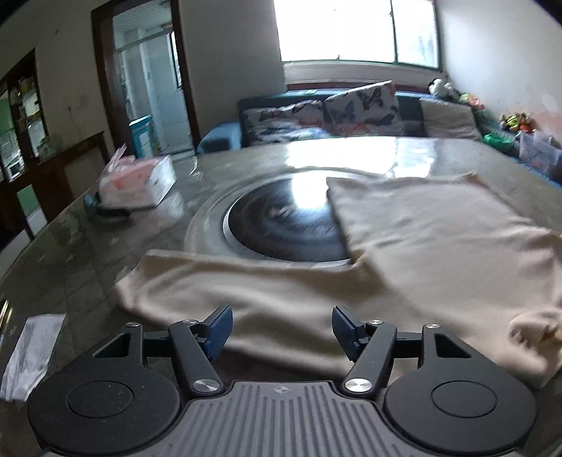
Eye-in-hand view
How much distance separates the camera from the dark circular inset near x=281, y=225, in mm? Around 309mm.
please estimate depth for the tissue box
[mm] Around 375mm.
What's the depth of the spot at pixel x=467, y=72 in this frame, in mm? Around 1805mm.
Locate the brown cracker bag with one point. This photo doesn't show any brown cracker bag.
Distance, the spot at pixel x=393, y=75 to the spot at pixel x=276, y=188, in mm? Around 2837mm.
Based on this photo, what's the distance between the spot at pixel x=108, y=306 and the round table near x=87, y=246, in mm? Around 173mm.
